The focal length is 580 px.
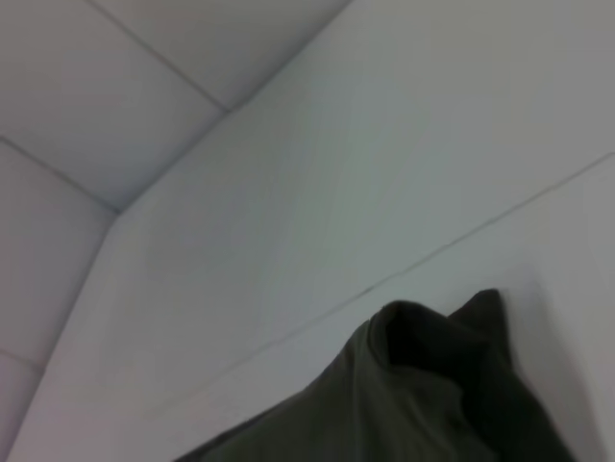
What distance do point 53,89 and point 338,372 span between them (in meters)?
0.92

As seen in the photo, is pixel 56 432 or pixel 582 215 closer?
pixel 582 215

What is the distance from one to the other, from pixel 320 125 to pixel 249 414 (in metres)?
0.36

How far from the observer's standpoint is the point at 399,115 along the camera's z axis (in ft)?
1.80

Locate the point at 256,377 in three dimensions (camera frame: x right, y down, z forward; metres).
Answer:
(-0.047, 0.117, 0.475)

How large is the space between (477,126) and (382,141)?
0.12 m

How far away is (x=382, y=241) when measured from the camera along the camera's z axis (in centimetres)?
45.1

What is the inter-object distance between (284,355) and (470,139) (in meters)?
0.22

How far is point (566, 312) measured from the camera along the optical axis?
294mm

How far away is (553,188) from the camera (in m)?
0.35

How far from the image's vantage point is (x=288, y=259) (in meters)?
0.55

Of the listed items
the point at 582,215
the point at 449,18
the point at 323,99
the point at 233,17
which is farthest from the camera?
the point at 233,17

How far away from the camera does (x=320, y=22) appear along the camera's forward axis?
90.2cm

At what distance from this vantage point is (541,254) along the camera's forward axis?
1.070ft

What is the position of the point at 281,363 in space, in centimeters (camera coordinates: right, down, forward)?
(-2.6, 10.3, 46.0)

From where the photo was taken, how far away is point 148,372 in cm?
64.9

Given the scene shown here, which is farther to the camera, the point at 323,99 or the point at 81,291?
the point at 81,291

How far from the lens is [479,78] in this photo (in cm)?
48.1

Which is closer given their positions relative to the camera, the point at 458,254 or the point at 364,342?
the point at 364,342

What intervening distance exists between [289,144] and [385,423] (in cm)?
49.9

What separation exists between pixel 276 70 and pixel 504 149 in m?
0.63

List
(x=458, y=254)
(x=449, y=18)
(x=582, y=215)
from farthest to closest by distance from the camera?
(x=449, y=18) → (x=458, y=254) → (x=582, y=215)

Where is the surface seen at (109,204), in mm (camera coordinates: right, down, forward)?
(-429, -61, 1229)
